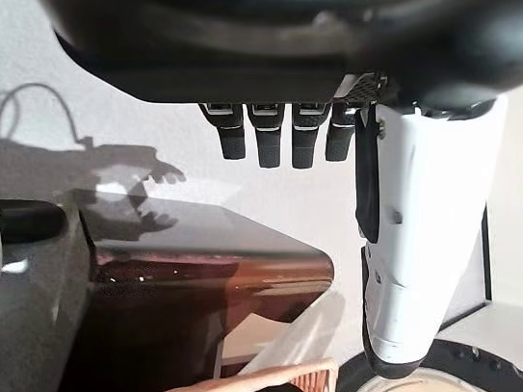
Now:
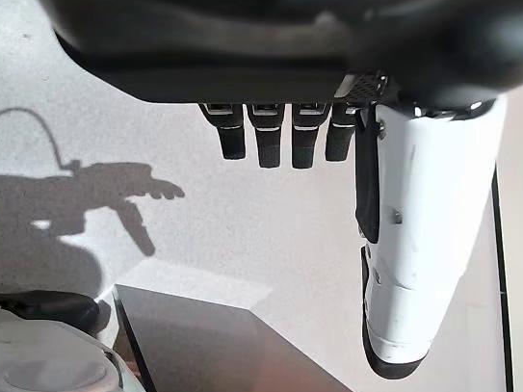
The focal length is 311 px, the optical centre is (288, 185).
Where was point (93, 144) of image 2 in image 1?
[17, 53]
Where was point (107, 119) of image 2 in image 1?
[24, 25]
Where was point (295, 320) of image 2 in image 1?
[264, 209]
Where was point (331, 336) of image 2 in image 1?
[302, 221]
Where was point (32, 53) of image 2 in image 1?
out of view
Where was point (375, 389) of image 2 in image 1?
[350, 263]
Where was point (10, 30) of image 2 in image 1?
out of view
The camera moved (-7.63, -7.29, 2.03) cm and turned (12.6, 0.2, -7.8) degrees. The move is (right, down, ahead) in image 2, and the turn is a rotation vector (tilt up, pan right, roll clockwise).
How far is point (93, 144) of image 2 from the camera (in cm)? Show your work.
Match in image 1: (17, 53)
Lens distortion: small
Corrected for the turn = (17, 53) rotated by (-12.6, -0.2, 7.8) degrees = (50, 95)
Shift in y = 95 − 144 = -49 px
Pixels from centre = 95 − 185 = -90 px
Depth = (focal length × move down − pixels from centre × move ahead) / shift = (311 × (-7.29) − (-90) × 2.03) / (-49) = (-2267.19 − (-182.7)) / (-49) = -2084.49 / (-49) = 42.5 cm
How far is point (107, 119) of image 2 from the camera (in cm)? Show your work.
Match in image 1: (24, 25)
Lens distortion: small
Corrected for the turn = (24, 25) rotated by (-12.6, -0.2, 7.8) degrees = (64, 73)
Shift in y = 73 − 119 = -46 px
Pixels from centre = 73 − 185 = -112 px
Depth = (focal length × move down − pixels from centre × move ahead) / shift = (311 × (-7.29) − (-112) × 2.03) / (-46) = (-2267.19 − (-227.36)) / (-46) = -2039.83 / (-46) = 44.3 cm
